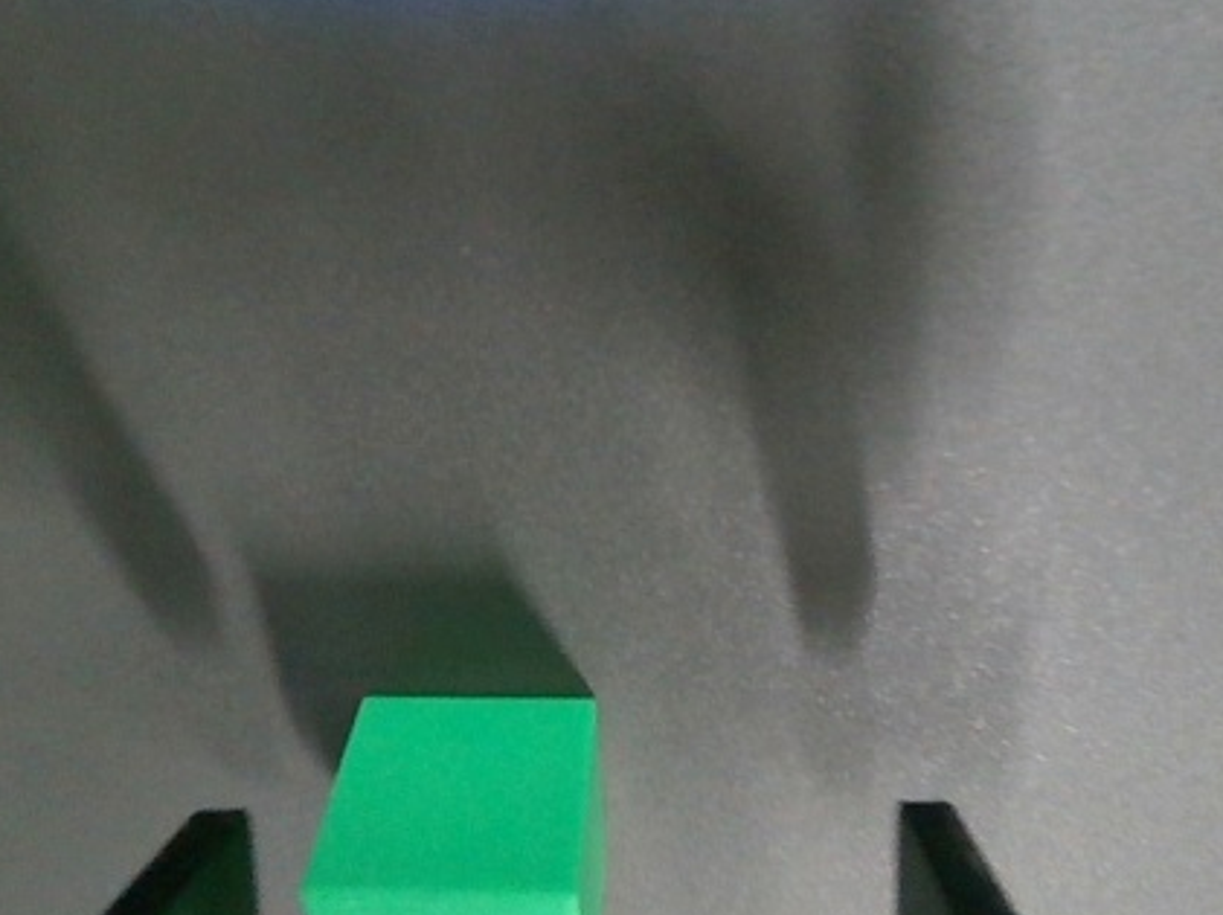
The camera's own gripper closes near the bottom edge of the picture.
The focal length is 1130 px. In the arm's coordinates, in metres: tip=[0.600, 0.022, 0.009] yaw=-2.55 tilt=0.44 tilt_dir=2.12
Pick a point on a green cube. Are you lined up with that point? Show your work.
Green cube: pixel (451, 896)
Spot straight below the gripper: (580, 882)
Gap right in the image: about -0.014 m
Gap up in the image: about 0.018 m
Image right, in the arm's axes = (cos(yaw), sin(yaw)) = (cos(-2.55), sin(-2.55)) = (-0.830, -0.558)
Image up, in the arm's axes = (-sin(yaw), cos(yaw)) = (0.558, -0.830)
Move = gap right * image right + gap up * image up = -0.014 * (-0.830, -0.558) + 0.018 * (0.558, -0.830) = (0.022, -0.007) m
Goal = tip + move = (0.600, 0.022) + (0.022, -0.007) = (0.622, 0.015) m
Distance to move = sqrt(0.022^2 + (-0.007)^2) = 0.023 m
Lined up (within 0.02 m)? 0.023 >= 0.02, so no
